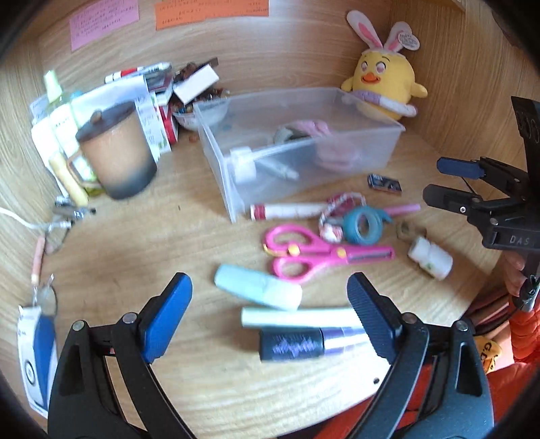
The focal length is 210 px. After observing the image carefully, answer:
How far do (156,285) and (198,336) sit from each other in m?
0.065

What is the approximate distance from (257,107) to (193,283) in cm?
26.2

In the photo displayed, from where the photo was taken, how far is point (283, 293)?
0.158m

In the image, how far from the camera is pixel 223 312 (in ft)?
0.518

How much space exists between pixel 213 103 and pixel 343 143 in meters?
0.184

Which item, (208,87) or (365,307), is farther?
(208,87)

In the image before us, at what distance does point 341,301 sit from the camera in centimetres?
16.3

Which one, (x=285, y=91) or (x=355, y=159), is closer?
(x=355, y=159)

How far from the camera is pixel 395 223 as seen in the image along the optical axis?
8.47 inches

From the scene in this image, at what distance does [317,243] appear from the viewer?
0.629 ft

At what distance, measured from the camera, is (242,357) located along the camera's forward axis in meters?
0.134

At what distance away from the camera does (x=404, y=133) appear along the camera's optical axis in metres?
0.371

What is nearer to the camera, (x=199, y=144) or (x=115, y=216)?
(x=115, y=216)

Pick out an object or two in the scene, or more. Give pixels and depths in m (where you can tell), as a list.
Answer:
- clear plastic bin (388, 127)
- yellow plush chick (383, 88): 0.304 m
- brown lidded cup (116, 149): 0.182 m
- red-capped marker (287, 211): 0.211 m
- white gauze roll (244, 165): 0.170 m
- mint tube (258, 292): 0.157 m

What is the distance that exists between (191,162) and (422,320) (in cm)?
35.1

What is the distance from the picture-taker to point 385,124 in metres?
0.253

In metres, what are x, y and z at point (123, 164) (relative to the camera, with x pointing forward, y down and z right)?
(0.200, -0.065, -0.179)

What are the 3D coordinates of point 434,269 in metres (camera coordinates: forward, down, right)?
(0.158, 0.052, 0.168)
